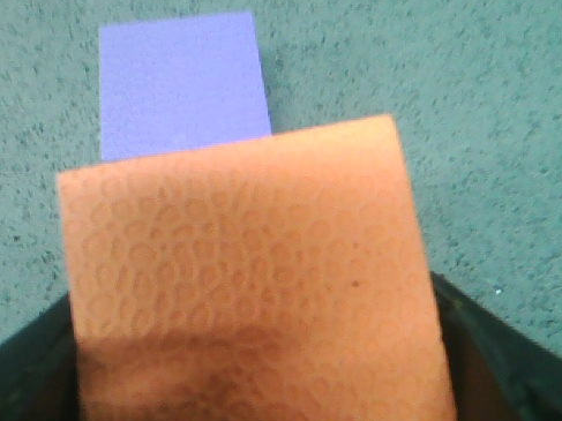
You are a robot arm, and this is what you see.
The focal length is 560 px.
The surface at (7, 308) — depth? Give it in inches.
9.1 inches

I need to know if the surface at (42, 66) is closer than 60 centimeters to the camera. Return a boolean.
true

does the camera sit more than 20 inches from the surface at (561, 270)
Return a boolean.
false

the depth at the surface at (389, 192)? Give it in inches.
3.8 inches

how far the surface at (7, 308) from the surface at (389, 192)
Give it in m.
0.193 meters

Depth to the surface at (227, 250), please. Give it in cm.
9.2 centimeters

